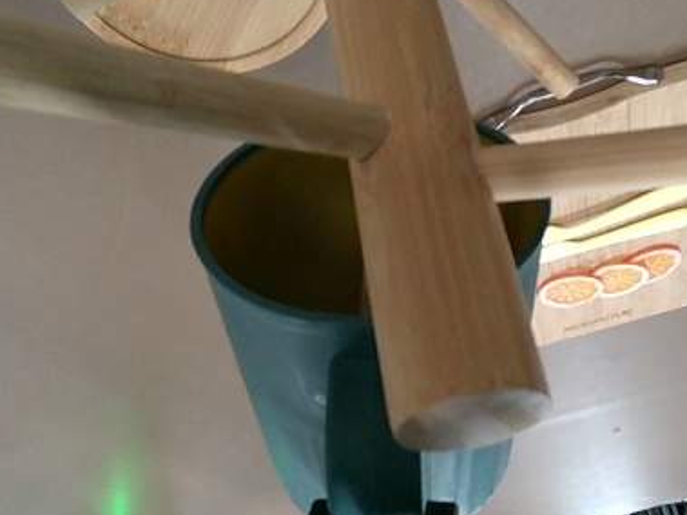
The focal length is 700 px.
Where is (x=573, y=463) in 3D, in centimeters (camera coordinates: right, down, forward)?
(38.9, 34.9, 113.5)

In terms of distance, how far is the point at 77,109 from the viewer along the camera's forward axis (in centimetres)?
9.1

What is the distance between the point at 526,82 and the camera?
440mm

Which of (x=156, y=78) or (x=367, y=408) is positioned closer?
(x=156, y=78)

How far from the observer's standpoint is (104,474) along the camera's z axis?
0.890m

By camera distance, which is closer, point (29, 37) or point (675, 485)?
point (29, 37)

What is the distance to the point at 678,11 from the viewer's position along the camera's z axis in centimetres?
40.3

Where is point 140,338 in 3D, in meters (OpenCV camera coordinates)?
(-0.176, 0.072, 0.636)

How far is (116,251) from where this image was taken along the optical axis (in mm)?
534

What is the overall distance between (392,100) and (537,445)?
1.002 m

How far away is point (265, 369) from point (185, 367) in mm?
566

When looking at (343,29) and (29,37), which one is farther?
(343,29)

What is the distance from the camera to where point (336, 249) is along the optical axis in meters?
0.204

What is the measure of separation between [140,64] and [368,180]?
42mm

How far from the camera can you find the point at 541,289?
611 mm

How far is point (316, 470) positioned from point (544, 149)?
0.089 m

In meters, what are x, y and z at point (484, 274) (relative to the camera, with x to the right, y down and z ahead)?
(0.021, 0.003, 0.104)

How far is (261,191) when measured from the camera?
0.587 ft

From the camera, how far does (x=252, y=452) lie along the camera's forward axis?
35.23 inches

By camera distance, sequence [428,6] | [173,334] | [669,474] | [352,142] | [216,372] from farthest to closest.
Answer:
1. [669,474]
2. [216,372]
3. [173,334]
4. [428,6]
5. [352,142]

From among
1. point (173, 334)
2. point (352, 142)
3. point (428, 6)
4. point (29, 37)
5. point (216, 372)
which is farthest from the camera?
point (216, 372)

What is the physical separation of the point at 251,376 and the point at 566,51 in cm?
34.3
